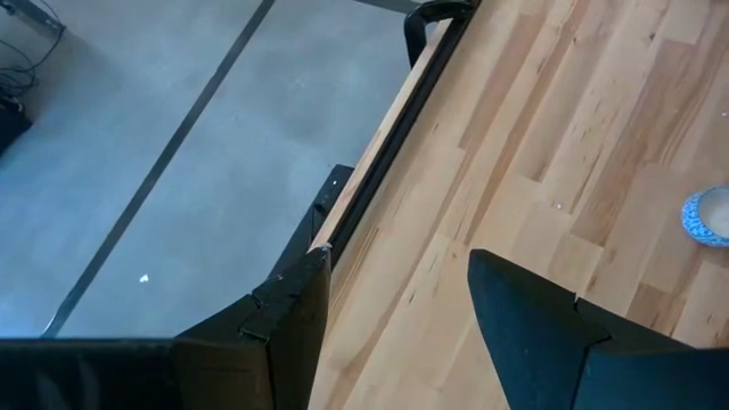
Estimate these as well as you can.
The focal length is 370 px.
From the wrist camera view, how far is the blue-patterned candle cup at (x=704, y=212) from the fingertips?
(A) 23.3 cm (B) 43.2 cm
(B) 43.2 cm
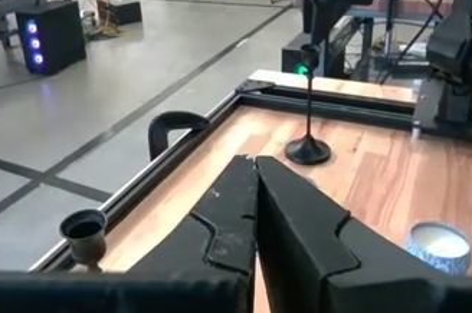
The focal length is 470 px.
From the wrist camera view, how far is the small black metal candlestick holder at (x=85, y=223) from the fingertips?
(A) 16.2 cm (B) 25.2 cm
(B) 25.2 cm
